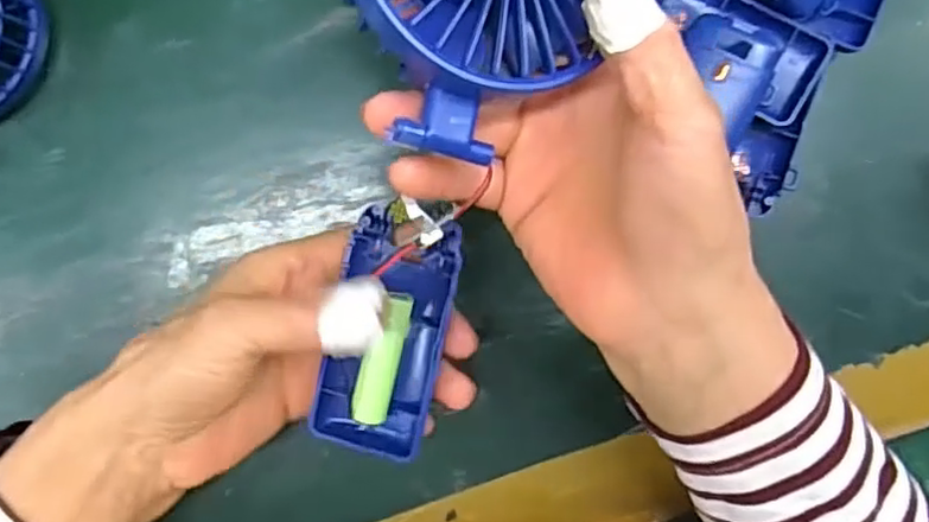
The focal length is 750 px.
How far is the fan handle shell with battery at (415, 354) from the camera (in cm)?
28.6
